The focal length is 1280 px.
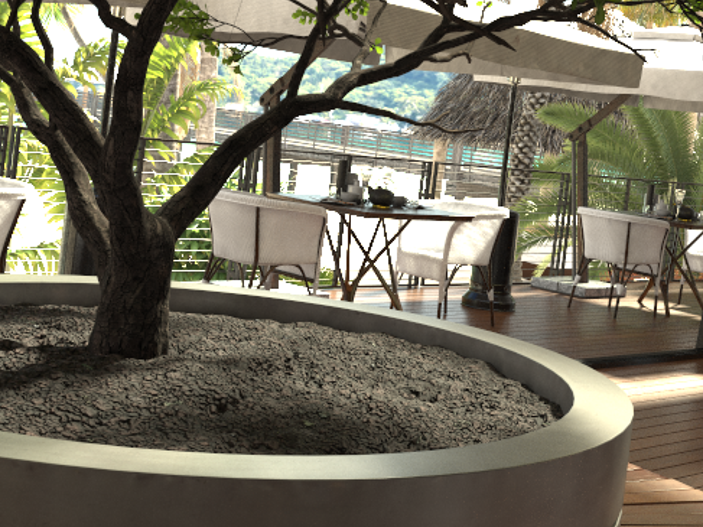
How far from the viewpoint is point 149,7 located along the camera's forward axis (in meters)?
1.90

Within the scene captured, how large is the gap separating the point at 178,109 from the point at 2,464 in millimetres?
12739

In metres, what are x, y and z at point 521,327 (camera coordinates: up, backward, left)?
(-0.43, -8.63, -1.15)

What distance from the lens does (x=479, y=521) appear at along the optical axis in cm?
179

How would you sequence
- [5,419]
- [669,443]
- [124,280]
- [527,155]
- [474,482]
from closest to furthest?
[474,482] < [5,419] < [124,280] < [669,443] < [527,155]

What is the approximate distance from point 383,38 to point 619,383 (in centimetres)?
233

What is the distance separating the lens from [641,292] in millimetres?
11368

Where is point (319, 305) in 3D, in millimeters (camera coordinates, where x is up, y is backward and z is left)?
(-97, -3086, 73)

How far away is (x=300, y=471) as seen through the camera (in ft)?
5.54

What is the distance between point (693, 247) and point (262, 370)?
9074mm

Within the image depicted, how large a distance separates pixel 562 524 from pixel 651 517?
0.91m

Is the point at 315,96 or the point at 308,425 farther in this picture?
the point at 315,96

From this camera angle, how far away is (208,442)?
6.18 feet

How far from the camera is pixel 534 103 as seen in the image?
17308 millimetres

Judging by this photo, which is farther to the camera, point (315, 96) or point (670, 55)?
point (670, 55)

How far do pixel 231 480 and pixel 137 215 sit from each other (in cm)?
73

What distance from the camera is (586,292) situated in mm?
10492

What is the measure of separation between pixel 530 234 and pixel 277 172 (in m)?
8.96

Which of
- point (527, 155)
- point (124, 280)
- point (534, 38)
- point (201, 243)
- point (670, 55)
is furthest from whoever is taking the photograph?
point (527, 155)

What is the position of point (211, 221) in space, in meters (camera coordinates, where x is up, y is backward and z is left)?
(0.24, -7.34, 0.78)

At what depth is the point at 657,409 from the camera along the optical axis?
21.1ft

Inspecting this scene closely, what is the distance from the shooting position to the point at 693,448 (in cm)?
570

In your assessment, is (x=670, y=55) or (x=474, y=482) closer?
(x=474, y=482)
